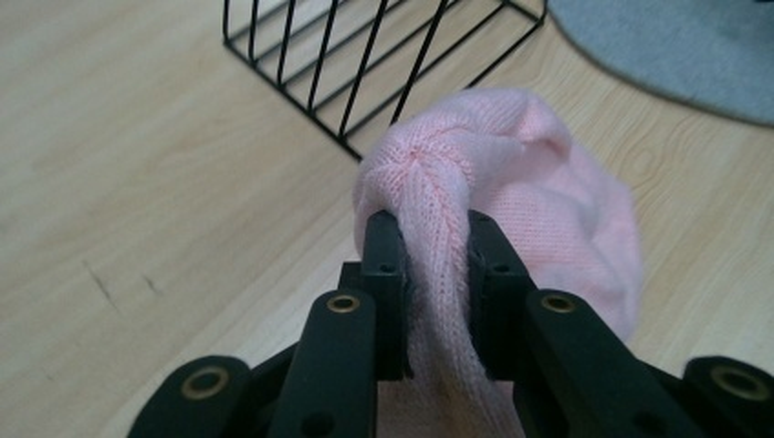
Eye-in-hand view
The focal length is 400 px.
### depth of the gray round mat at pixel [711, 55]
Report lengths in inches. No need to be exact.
12 inches

